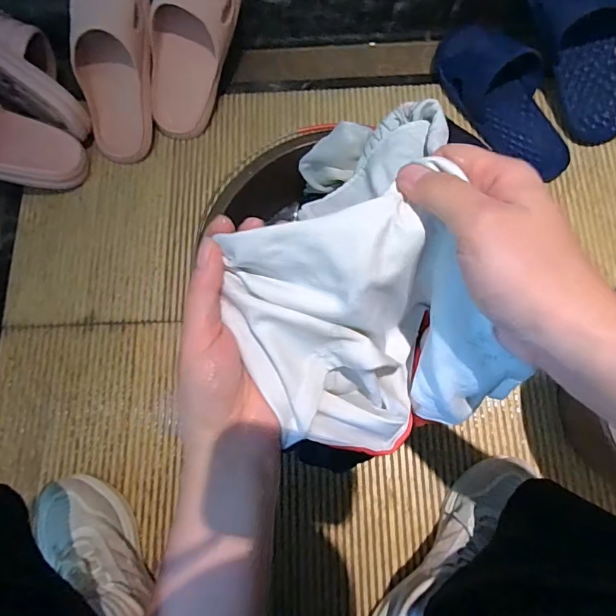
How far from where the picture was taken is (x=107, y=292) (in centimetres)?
60.7

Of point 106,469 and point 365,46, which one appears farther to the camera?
point 365,46

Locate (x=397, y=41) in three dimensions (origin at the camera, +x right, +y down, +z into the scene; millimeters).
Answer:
(143, -422, 708)

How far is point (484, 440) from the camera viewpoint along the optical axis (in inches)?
21.04

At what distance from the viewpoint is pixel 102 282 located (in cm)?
61.1

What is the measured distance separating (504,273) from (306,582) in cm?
47.3

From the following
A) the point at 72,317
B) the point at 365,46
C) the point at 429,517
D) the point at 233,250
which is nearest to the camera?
the point at 233,250

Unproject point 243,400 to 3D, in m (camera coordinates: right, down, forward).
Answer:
(-0.035, 0.051, 0.252)

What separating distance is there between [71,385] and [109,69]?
420 mm

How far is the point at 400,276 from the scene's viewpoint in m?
0.228

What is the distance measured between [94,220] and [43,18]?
30.9cm

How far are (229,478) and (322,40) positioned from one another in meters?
0.683

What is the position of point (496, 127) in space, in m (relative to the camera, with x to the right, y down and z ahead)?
(0.269, -0.258, 0.634)

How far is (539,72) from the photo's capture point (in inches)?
24.21

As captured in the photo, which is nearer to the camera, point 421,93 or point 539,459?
point 539,459

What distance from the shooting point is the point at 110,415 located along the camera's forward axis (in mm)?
572

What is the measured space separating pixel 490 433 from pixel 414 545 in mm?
154

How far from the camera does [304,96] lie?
0.669 m

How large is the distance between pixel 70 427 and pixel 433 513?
444 millimetres

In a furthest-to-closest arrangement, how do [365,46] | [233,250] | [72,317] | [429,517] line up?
[365,46], [72,317], [429,517], [233,250]

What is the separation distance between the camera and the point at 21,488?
547mm

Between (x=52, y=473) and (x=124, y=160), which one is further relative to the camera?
(x=124, y=160)

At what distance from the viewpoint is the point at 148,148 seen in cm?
65.4
